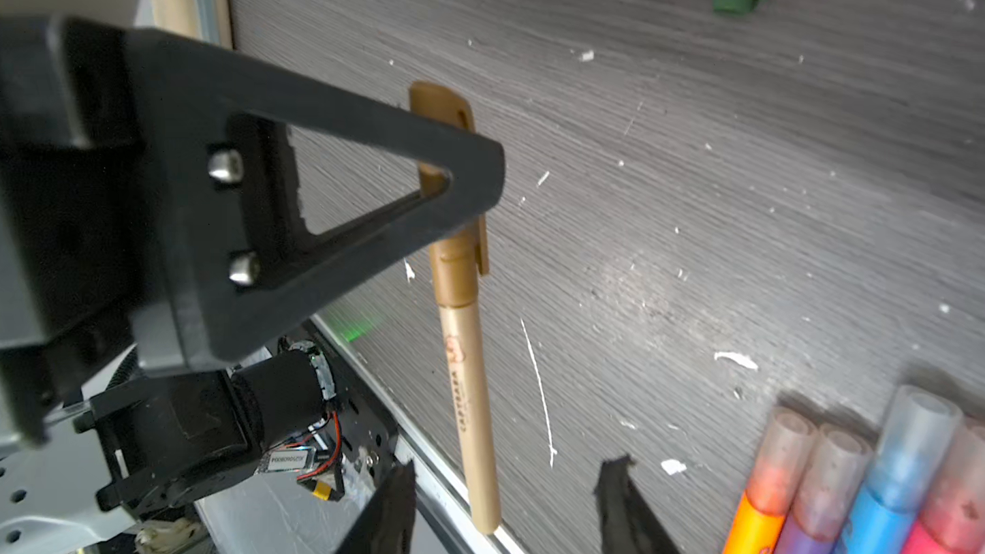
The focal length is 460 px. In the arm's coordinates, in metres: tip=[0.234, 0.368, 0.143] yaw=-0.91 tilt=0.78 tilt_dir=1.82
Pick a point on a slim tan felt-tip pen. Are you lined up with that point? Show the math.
Slim tan felt-tip pen: pixel (474, 377)
Where the gripper would land if lowered vertically: (713, 313)
Error right in the picture ≈ -0.039 m
Error up in the picture ≈ -0.001 m
Picture right, in the arm's axes = (cos(yaw), sin(yaw)) = (cos(-0.91), sin(-0.91)) = (0.614, -0.790)
Picture up, in the arm's axes = (-sin(yaw), cos(yaw)) = (0.790, 0.614)
Move = error right * picture right + error up * picture up = -0.039 * (0.614, -0.790) + (-0.001) * (0.790, 0.614) = (-0.025, 0.030) m
New position = tip + move = (0.234, 0.368) + (-0.025, 0.030) = (0.209, 0.398) m
Length of the move = sqrt((-0.025)^2 + 0.030^2) = 0.039 m
Lined up (within 0.02 m)? 0.039 >= 0.02, so no
